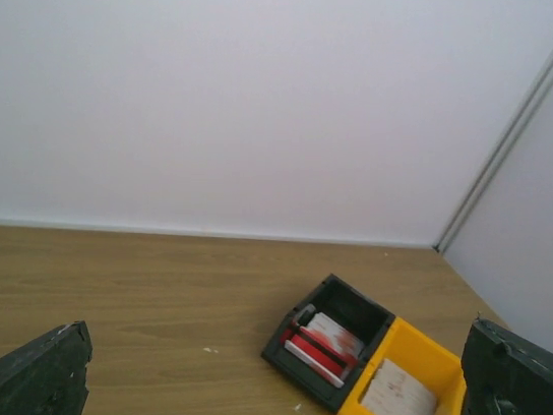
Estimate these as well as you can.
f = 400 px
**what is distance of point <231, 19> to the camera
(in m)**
The camera is 0.590 m from point <231, 19>.

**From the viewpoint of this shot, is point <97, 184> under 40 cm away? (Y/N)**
N

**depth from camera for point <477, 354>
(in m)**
0.088 m or so.

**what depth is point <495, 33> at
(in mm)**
The depth is 755 mm.

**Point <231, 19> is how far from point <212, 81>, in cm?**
Looks like 9.7 cm.

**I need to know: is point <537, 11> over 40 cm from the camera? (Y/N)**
Y

